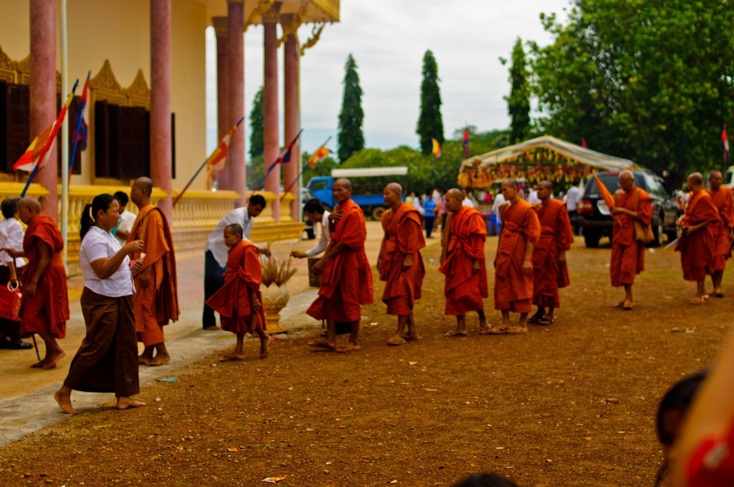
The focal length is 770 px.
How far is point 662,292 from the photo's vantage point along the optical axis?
1191cm

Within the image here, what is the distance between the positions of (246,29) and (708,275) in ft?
44.0

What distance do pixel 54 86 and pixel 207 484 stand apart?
9174 mm

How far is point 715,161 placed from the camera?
98.5ft

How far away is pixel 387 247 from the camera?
813cm

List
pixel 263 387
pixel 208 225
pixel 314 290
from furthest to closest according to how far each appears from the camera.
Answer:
pixel 208 225
pixel 314 290
pixel 263 387

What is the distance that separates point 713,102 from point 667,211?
9.06m

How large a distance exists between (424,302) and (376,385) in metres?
5.24

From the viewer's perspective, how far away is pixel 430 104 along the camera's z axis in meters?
65.6

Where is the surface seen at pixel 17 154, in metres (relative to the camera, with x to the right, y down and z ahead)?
(-6.03, -1.54, 13.21)

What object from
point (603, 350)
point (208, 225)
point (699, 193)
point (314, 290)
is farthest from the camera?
point (208, 225)

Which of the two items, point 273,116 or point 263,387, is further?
point 273,116

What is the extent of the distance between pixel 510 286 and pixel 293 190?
14928 millimetres

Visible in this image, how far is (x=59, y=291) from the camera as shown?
22.5ft

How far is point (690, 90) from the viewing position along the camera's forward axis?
26.8 m

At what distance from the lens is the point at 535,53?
31.3 m

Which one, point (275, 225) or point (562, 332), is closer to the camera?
point (562, 332)

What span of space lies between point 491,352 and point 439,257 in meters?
12.3

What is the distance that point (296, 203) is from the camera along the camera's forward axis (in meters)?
22.9

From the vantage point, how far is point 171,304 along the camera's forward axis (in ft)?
23.0

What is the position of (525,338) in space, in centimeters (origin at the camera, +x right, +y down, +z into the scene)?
(171, 103, 830)

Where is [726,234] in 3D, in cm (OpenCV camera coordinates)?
(517, -13, 1104)

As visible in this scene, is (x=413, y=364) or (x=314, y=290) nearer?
(x=413, y=364)
